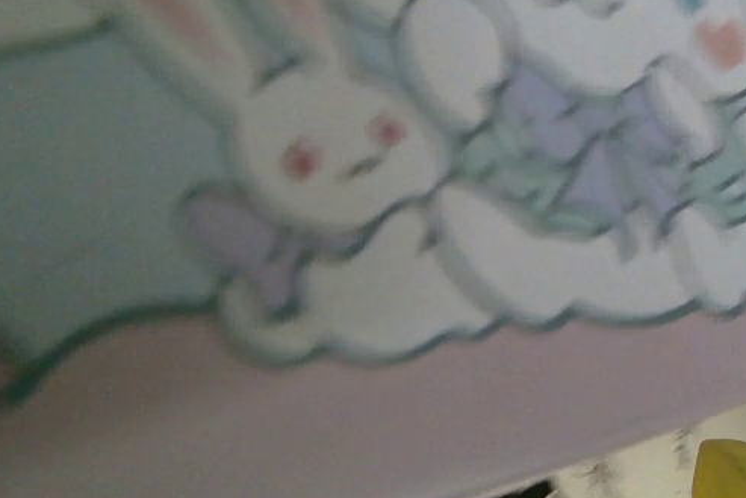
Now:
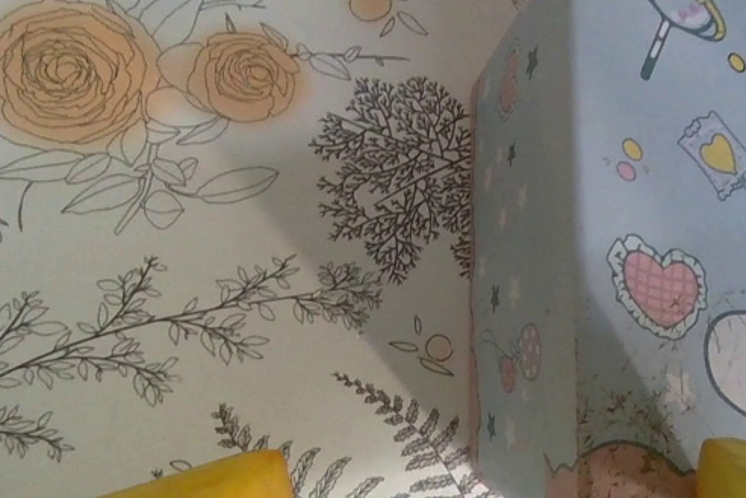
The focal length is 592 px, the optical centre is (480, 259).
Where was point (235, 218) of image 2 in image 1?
out of view
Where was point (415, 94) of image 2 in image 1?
out of view
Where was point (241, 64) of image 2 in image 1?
out of view
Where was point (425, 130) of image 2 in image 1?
out of view
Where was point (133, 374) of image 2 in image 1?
out of view
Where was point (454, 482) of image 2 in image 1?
out of view
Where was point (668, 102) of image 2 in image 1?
out of view
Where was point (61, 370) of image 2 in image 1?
out of view
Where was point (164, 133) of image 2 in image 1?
out of view
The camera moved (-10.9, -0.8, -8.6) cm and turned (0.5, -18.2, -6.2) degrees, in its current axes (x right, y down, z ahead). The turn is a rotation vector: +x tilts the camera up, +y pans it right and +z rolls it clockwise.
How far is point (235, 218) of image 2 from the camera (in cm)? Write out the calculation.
In image 1: out of view, so can't triangulate
Depth by eye ≈ 15.2 cm
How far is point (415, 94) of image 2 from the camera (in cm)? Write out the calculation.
In image 1: out of view, so can't triangulate
Depth by eye ≈ 17.2 cm
